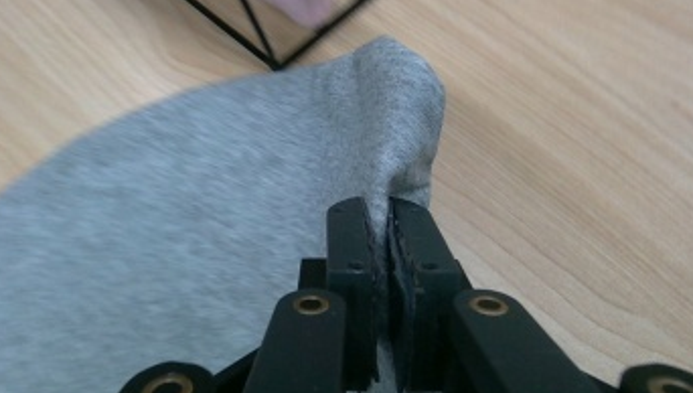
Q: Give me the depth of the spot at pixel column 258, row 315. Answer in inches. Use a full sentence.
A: The estimated depth of the spot at pixel column 258, row 315 from the camera is 6.2 in.
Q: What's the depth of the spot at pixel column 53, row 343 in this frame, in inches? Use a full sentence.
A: The camera is separated from the spot at pixel column 53, row 343 by 6.0 in.
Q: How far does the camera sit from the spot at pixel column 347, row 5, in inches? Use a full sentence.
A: The camera sees the spot at pixel column 347, row 5 at a depth of 8.7 in.
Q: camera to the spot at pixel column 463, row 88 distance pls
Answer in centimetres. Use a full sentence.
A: In this image, the depth of the spot at pixel column 463, row 88 is roughly 20.0 cm.
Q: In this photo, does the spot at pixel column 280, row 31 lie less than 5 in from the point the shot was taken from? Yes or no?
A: No.
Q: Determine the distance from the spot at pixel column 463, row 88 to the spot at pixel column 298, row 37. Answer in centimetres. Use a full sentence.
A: A straight line from the spot at pixel column 463, row 88 to the spot at pixel column 298, row 37 would be 8.1 cm long.
